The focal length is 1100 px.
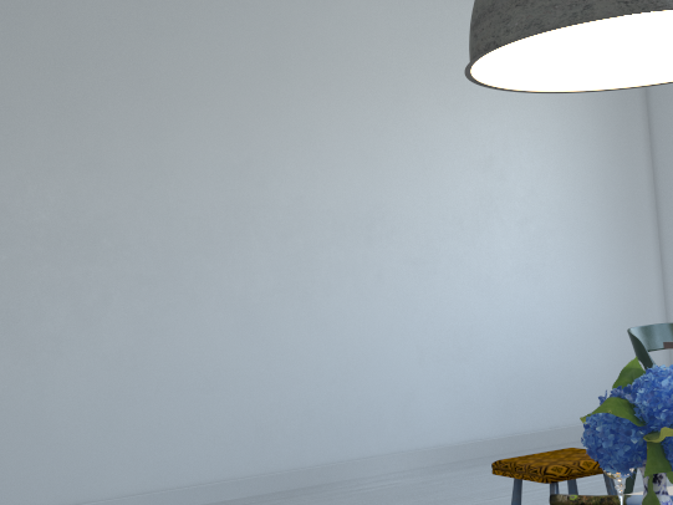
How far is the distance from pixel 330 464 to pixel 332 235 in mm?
1656

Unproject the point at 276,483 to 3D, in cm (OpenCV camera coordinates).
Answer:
(-42, 162, 774)

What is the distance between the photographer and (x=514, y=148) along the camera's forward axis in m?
8.78

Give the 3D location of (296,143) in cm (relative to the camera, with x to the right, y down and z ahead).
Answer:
(-28, -78, 805)

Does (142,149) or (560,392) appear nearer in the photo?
(142,149)

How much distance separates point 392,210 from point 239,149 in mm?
1242

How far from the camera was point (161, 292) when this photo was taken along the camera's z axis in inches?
298

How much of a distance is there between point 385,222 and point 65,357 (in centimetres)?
249

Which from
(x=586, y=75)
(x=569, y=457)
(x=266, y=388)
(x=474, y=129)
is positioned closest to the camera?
(x=586, y=75)

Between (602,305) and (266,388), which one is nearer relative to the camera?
(266,388)

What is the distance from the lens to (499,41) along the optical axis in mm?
1717

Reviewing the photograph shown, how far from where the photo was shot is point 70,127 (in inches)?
293

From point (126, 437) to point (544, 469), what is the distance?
4009 millimetres

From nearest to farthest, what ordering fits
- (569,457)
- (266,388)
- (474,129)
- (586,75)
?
(586,75) < (569,457) < (266,388) < (474,129)

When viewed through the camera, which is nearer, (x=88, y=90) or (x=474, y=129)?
(x=88, y=90)

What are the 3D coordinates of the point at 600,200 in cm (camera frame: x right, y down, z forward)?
(220, -43, 906)

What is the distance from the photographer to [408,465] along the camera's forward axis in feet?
26.7

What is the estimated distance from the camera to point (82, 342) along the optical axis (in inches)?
289

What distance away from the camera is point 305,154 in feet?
26.5

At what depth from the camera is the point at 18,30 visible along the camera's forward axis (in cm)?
737

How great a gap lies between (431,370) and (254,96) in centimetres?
240

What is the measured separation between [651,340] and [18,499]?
4062 mm

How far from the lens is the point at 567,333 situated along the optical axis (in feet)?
29.0
